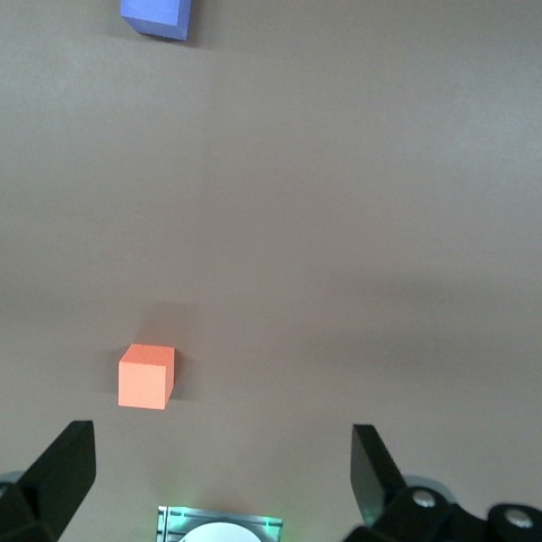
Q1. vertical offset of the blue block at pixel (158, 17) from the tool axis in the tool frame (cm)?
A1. up 28.8 centimeters

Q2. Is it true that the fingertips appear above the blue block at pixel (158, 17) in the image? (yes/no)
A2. no

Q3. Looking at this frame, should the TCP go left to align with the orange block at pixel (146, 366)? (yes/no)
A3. yes

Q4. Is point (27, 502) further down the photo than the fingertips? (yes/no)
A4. yes

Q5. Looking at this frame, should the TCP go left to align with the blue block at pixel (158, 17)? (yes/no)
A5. yes

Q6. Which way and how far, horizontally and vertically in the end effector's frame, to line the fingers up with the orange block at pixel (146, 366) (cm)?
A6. left 12.5 centimeters; down 10.4 centimeters

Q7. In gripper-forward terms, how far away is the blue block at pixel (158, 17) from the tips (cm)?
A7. 31.9 centimeters

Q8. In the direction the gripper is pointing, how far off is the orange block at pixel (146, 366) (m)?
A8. 0.383 meters

